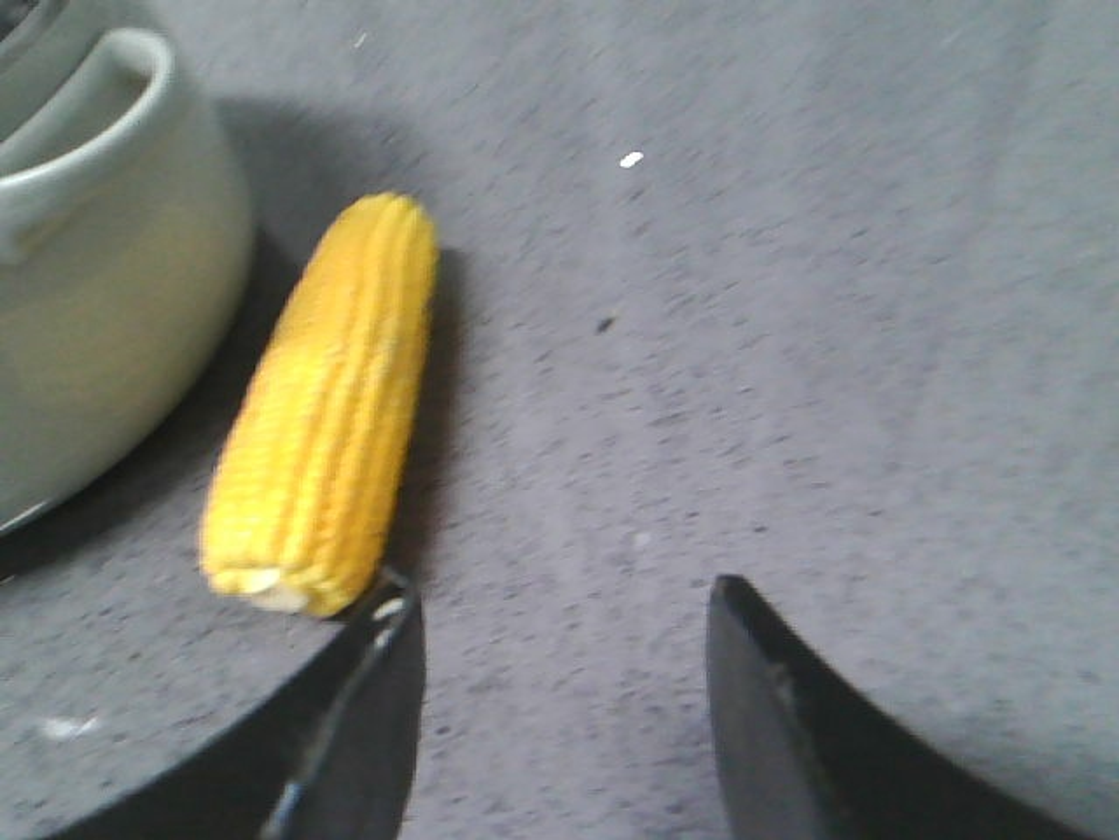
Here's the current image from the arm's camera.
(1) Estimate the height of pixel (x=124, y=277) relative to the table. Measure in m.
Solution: 0.067 m.
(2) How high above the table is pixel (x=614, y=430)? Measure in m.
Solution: 0.000 m.
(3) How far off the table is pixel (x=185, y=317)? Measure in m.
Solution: 0.043 m.
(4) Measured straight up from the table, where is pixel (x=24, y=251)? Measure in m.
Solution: 0.092 m.
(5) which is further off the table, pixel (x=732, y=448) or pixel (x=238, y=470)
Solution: Pixel (x=238, y=470).
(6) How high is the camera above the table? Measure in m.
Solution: 0.233 m.
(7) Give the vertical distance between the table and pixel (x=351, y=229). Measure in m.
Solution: 0.041 m.
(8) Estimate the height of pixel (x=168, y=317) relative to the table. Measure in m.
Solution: 0.049 m.
